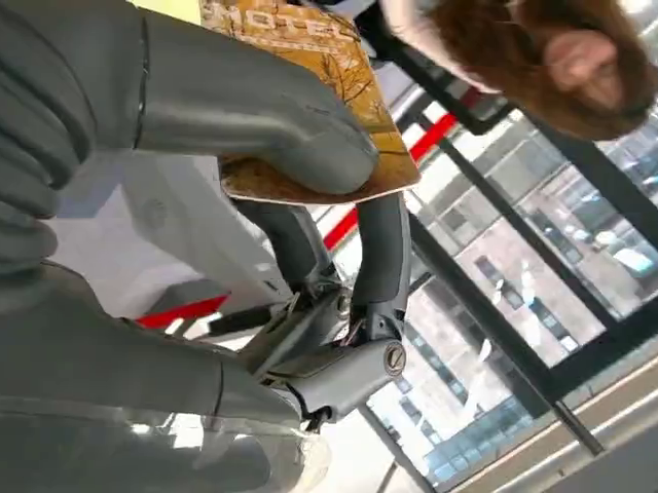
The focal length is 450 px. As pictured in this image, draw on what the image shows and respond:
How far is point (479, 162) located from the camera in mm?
3154

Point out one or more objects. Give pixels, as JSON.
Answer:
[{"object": "card", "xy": [356, 90]}]

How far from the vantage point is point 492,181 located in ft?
10.259

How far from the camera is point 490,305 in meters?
3.189

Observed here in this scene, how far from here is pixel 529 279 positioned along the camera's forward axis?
10.109ft

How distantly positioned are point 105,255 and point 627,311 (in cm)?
316.4

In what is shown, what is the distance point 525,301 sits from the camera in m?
3.104

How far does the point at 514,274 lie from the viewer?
3.126m

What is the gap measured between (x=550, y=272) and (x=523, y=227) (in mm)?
369

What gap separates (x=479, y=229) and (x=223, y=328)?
8.089 ft

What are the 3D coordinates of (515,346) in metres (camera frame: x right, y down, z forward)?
(1.322, 0.710, 3.049)

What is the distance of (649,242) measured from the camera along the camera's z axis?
8.762 feet

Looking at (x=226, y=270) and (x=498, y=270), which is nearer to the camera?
(x=226, y=270)

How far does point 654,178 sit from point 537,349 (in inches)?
54.08

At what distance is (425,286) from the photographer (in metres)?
3.462

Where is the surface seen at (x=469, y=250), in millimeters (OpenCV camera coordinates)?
(1049, 27, 3252)

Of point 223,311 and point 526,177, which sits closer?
point 223,311
